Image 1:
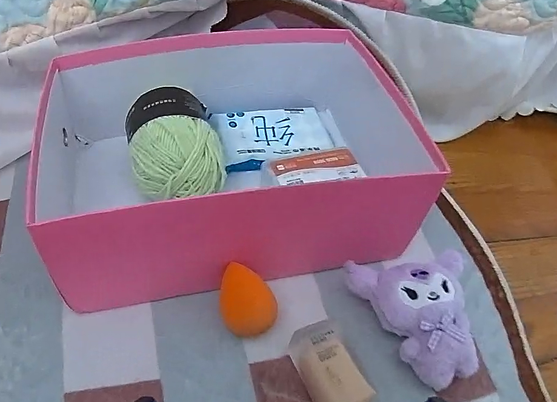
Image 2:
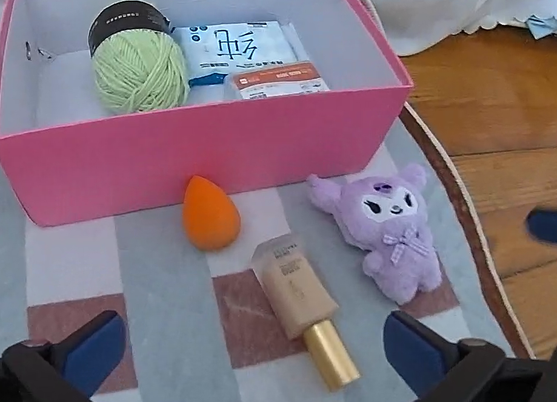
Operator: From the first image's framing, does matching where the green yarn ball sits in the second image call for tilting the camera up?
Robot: no
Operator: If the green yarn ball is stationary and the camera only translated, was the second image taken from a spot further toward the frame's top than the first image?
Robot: no
